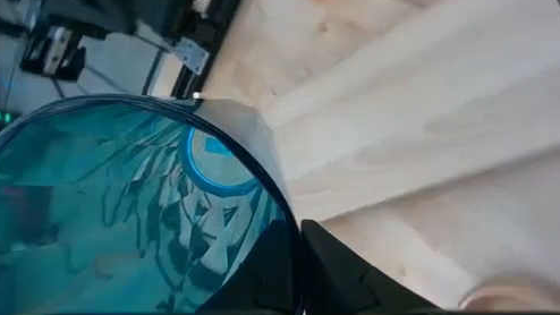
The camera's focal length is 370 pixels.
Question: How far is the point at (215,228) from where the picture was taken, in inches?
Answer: approx. 6.1in

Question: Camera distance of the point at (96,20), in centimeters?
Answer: approx. 29.5cm

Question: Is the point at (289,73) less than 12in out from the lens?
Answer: no

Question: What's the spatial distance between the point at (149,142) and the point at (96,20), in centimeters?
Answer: approx. 20.4cm

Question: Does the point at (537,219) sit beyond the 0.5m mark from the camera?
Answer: no

